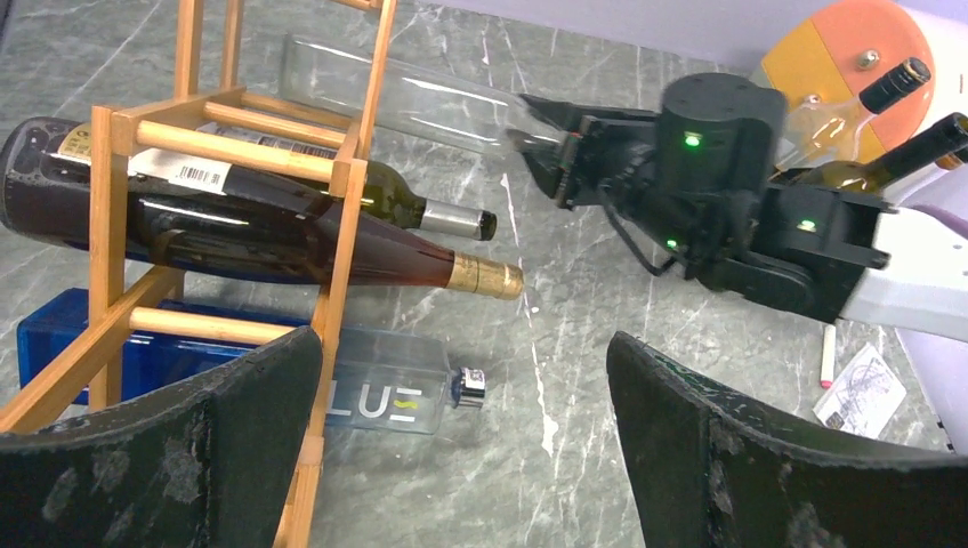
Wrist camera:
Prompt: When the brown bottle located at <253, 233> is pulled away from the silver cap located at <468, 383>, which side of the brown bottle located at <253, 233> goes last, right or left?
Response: right

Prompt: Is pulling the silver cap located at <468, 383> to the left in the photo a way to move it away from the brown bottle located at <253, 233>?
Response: no

